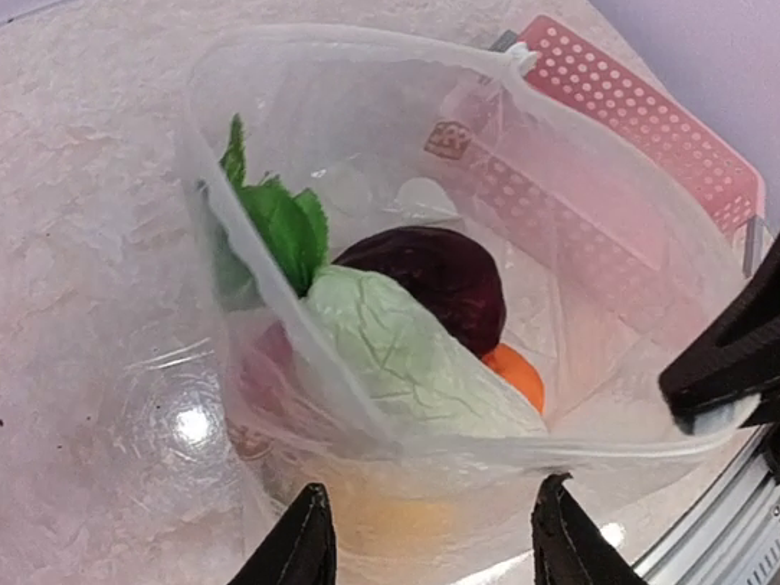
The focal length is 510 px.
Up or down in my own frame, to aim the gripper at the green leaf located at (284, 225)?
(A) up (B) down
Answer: A
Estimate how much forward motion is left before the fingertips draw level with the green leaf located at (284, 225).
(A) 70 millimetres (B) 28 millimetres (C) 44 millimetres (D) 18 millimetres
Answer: A
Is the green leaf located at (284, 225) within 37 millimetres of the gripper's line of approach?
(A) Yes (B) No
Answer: B
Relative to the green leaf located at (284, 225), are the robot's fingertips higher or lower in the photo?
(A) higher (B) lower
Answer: B
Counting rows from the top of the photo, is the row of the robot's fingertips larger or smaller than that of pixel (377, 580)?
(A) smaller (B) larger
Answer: A
